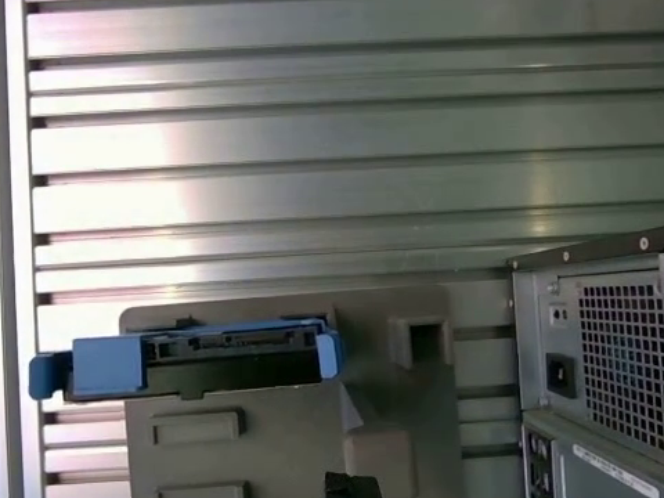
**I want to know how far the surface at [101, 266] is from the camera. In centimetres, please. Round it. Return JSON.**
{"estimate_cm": 36}

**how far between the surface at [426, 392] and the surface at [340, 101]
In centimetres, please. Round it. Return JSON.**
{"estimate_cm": 20}

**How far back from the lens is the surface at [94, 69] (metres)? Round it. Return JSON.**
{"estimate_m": 0.37}

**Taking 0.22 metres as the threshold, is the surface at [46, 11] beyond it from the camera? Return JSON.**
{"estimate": true}

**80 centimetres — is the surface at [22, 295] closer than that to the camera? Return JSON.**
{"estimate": true}

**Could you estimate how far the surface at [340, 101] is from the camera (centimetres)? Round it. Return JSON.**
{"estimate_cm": 38}

